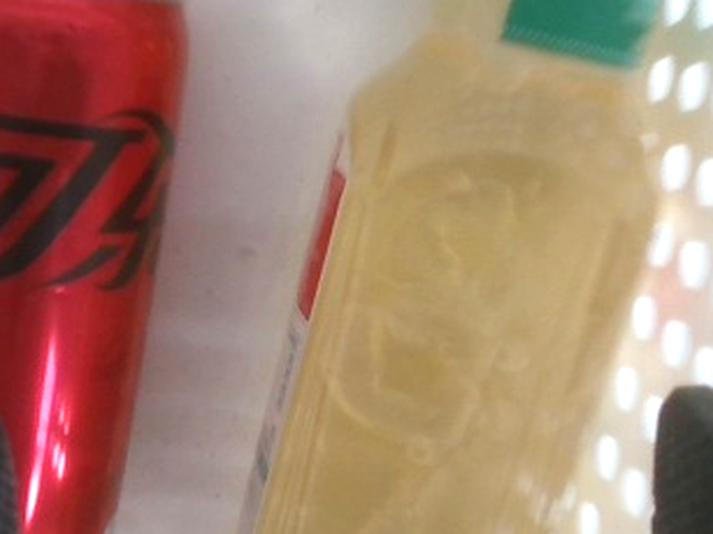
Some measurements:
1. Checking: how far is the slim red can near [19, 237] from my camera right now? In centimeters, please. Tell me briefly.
The slim red can near [19, 237] sits 19.4 cm from the camera.
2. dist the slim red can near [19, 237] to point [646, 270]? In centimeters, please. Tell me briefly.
Measured in 3D, the distance from the slim red can near [19, 237] to point [646, 270] is 12.4 cm.
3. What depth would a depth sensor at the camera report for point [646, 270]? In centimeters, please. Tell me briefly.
The distance between the lens and point [646, 270] is 21.6 cm.
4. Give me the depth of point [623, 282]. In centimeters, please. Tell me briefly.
Point [623, 282] appears at a camera distance of 21.8 cm.
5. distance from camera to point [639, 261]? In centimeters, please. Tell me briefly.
Point [639, 261] is at a depth of 21.7 cm.
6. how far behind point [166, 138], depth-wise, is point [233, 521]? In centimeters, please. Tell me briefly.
Seen from the camera, point [233, 521] lies further off than point [166, 138] by about 5.7 cm.
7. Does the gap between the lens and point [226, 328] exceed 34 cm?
No.
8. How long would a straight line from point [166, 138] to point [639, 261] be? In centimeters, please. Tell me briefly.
The actual distance between point [166, 138] and point [639, 261] is close to 9.9 cm.
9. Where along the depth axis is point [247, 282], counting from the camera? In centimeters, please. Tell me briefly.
Relative to the camera, point [247, 282] sits at a depth of 25.1 cm.
